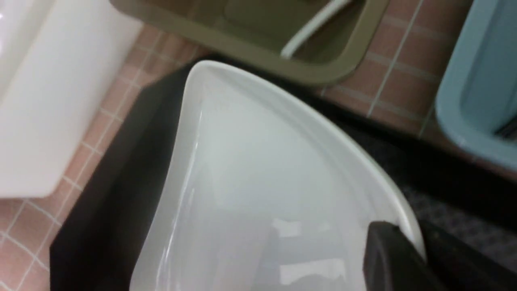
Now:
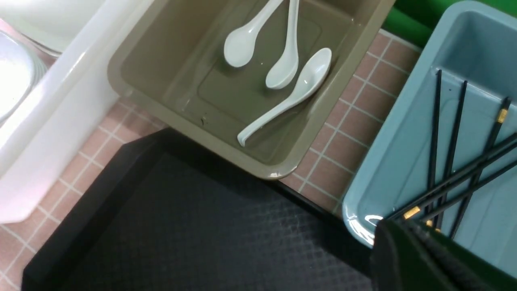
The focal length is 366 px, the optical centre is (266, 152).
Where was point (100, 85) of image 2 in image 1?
[107, 20]
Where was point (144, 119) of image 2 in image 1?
[166, 59]
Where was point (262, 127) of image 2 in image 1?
[308, 46]
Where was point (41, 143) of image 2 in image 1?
[46, 92]
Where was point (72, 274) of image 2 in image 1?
[104, 247]
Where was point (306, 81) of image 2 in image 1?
out of view
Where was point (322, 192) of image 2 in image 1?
[399, 114]
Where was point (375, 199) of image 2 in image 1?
[478, 111]
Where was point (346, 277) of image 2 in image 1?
[450, 219]
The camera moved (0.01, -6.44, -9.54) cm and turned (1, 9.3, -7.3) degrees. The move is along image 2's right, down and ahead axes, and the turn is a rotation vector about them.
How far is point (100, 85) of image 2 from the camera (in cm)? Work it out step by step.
In image 1: (107, 20)
Lens distortion: small
Without the rotation = (107, 20) rotated by (-1, -9.3, 7.3) degrees = (52, -8)
Shift in y = -8 - 85 = -93 px
Pixels from centre = -8 - 152 = -160 px
Depth = (focal length · move down - pixels from centre · move ahead) / shift = (366 · (-6.44) - (-160) · (-9.54)) / (-93) = (-2357.04 - 1526.4) / (-93) = -3883.44 / (-93) = 41.8 cm
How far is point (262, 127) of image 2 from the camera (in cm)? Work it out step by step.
In image 1: (308, 46)
Lens distortion: small
Without the rotation = (308, 46) rotated by (-1, -9.3, 7.3) degrees = (261, 56)
Shift in y = 56 - 127 = -71 px
Pixels from centre = 56 - 152 = -96 px
Depth = (focal length · move down - pixels from centre · move ahead) / shift = (366 · (-6.44) - (-96) · (-9.54)) / (-71) = (-2357.04 - 915.84) / (-71) = -3272.88 / (-71) = 46.1 cm
